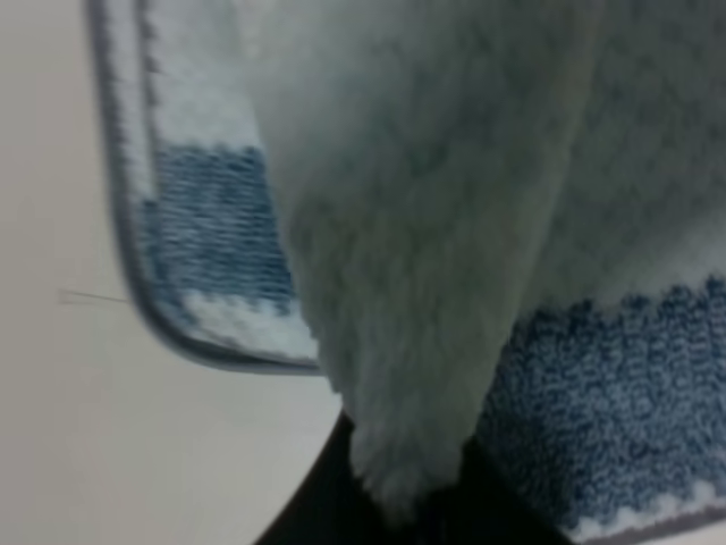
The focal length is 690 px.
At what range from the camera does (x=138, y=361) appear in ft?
0.781

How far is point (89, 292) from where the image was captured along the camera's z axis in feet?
0.770

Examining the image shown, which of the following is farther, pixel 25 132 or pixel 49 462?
pixel 49 462

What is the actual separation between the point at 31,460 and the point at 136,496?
4.6 cm

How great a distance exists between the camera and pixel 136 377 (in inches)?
9.46

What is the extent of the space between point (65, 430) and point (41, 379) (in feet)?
0.070

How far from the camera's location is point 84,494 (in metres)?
0.265

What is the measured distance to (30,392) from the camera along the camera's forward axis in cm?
25.6

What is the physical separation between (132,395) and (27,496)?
7.6 cm

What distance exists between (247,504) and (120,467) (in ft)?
0.167

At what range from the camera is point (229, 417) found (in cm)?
23.4

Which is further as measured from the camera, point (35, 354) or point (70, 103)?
point (35, 354)

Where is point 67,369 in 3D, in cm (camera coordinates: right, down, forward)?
(-10.5, 3.5, 24.8)

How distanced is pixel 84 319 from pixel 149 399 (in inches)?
1.39

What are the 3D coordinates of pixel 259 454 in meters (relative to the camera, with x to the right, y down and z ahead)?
(-0.035, 0.063, 0.236)

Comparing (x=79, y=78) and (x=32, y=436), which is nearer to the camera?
(x=79, y=78)

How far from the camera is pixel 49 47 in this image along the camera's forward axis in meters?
0.210

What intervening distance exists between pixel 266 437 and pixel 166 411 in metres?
0.037

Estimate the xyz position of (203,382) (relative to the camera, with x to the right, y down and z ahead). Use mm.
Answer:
(-53, 38, 233)

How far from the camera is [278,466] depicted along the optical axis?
235 millimetres

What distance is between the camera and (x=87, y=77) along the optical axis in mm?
210
